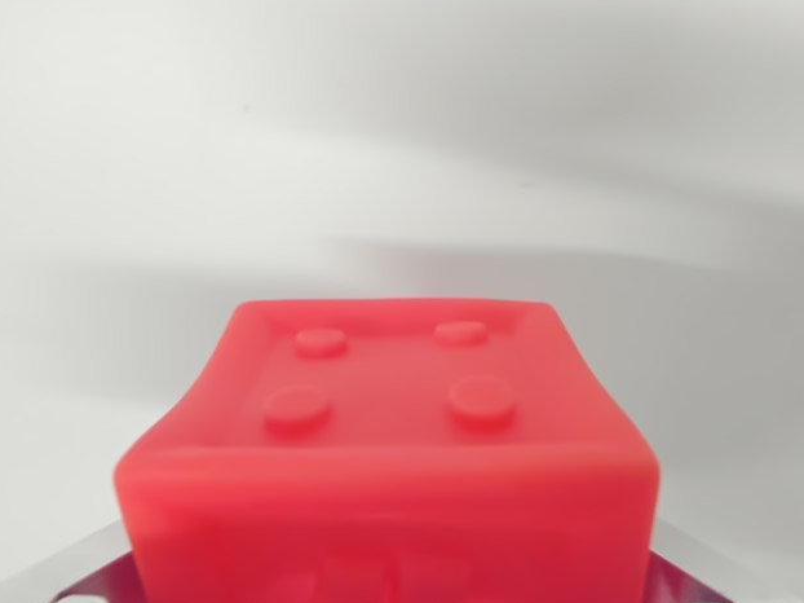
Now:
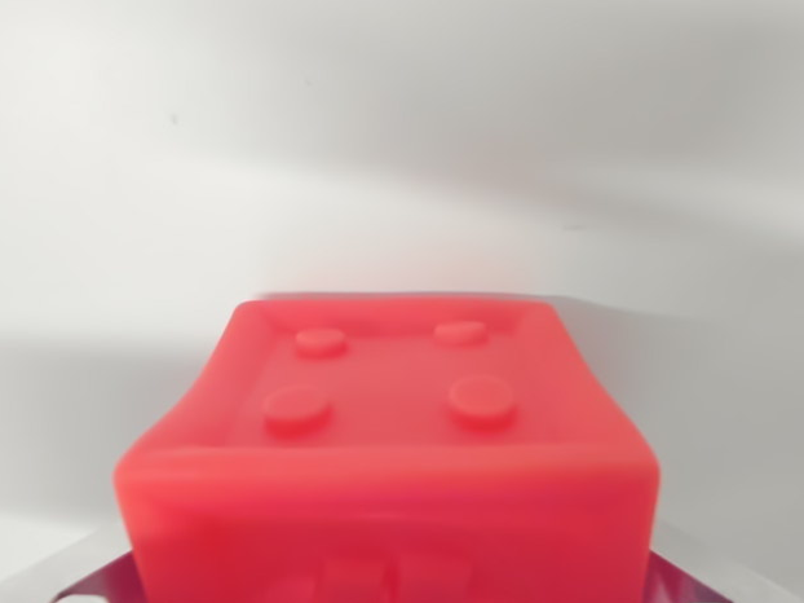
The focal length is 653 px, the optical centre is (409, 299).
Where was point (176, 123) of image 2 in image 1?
[250, 111]
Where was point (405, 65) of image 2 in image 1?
[406, 71]
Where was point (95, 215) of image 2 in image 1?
[192, 174]
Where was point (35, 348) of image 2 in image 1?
[147, 270]
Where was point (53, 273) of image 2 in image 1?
[162, 216]
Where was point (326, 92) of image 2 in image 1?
[352, 89]
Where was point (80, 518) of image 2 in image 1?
[173, 395]
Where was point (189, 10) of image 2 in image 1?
[261, 35]
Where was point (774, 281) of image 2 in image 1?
[662, 221]
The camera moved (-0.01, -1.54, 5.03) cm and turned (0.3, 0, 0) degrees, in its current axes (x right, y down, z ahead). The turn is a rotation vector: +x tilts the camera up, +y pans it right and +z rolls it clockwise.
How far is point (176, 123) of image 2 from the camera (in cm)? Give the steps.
Match in image 1: (250, 111)
Lens distortion: small
Corrected for the turn = (250, 111) rotated by (-0.3, 0, 0) degrees = (250, 115)
Parallax in x = 250 - 176 = 74 px
Pixels from centre = 250 - 409 = -159 px
Depth = (focal length * move right - pixels from centre * move ahead) / parallax = (653 * (-0.01) - (-159) * 5.03) / 74 = (-6.53 - (-799.77)) / 74 = 793.24 / 74 = 10.7 cm
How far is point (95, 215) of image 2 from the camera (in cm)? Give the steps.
Match in image 1: (192, 174)
Lens distortion: small
Corrected for the turn = (192, 174) rotated by (-0.3, 0, 0) degrees = (192, 178)
Parallax in x = 192 - 95 = 97 px
Pixels from centre = 192 - 409 = -217 px
Depth = (focal length * move right - pixels from centre * move ahead) / parallax = (653 * (-0.01) - (-217) * 5.03) / 97 = (-6.53 - (-1091.51)) / 97 = 1084.98 / 97 = 11.2 cm
